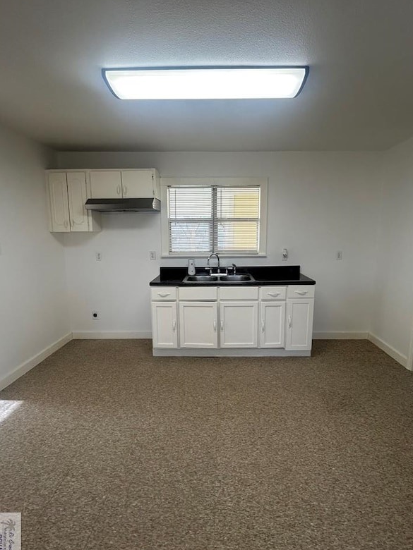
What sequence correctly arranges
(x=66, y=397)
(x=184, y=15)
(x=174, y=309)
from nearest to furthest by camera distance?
(x=184, y=15) < (x=66, y=397) < (x=174, y=309)

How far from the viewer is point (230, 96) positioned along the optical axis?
2.10 meters

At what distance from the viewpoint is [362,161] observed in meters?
3.76

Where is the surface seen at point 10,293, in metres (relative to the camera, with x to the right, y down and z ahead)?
(-1.99, 0.19, 2.99)

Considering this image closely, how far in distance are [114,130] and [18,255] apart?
1659 mm

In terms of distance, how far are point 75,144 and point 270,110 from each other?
2396mm

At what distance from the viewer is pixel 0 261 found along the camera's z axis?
9.38 feet

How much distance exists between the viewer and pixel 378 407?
2.42 metres

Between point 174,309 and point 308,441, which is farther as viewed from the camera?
point 174,309

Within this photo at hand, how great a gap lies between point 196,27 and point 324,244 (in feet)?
9.95

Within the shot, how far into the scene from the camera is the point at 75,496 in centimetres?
164

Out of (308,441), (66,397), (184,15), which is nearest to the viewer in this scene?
(184,15)

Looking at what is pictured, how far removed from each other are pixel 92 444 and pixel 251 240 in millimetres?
2905

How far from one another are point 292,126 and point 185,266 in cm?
208

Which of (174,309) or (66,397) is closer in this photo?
(66,397)

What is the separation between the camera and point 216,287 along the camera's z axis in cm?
339

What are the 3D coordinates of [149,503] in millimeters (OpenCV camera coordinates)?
(-316, 1274, 1580)

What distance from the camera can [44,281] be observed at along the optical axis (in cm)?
355

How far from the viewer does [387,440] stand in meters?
2.03

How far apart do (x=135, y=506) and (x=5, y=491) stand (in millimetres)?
799

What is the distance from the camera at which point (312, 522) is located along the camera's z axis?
1452 millimetres

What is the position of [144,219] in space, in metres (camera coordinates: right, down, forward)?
(-0.83, -0.74, 3.92)
